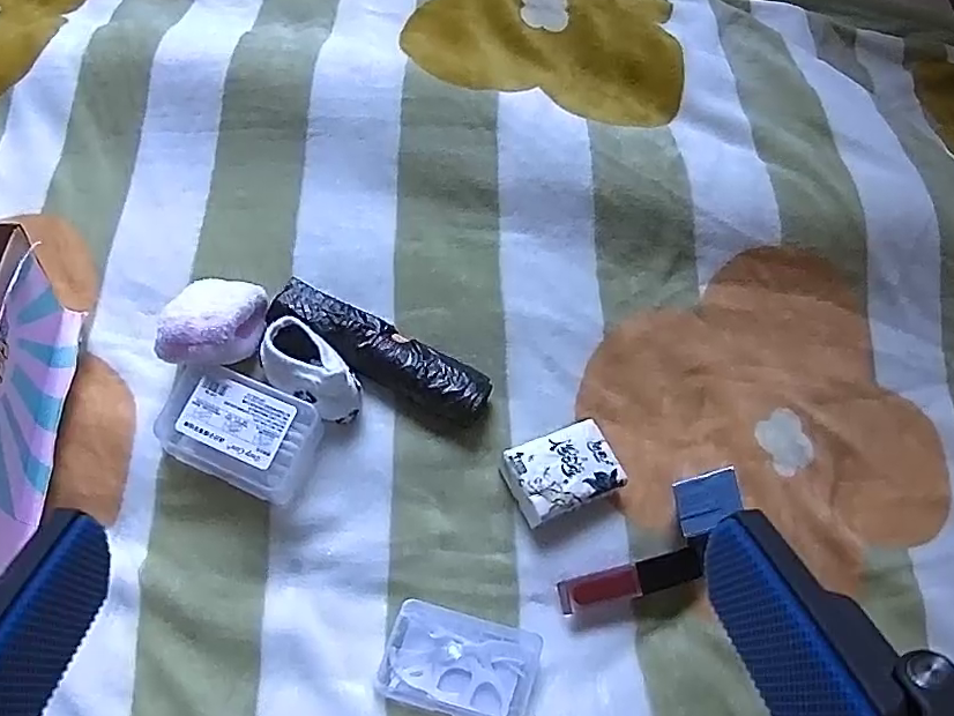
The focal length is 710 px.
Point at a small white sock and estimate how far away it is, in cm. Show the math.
Pixel: (311, 371)
Edge pixels: (263, 334), (358, 413)
Size in pixels = √((358 − 263)² + (413 − 334)²) = 124 px
Physical size ≈ 7.3 cm
Depth = focal length × physical size ÷ size in pixels = 710 × 7.3 ÷ 124 = 41.8 cm
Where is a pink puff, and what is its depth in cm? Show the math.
Pixel: (209, 319)
Edge pixels: (157, 318), (264, 325)
Size in pixels = √((264 − 157)² + (325 − 318)²) = 107 px
Physical size ≈ 6.5 cm
Depth = focal length × physical size ÷ size in pixels = 710 × 6.5 ÷ 107 = 43.1 cm
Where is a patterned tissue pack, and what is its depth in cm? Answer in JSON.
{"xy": [565, 469], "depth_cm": 39.0}
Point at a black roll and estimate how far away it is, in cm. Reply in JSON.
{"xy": [392, 350], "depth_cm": 42.5}
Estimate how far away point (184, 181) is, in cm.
50.5
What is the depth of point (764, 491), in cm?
38.7
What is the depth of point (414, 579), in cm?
37.5
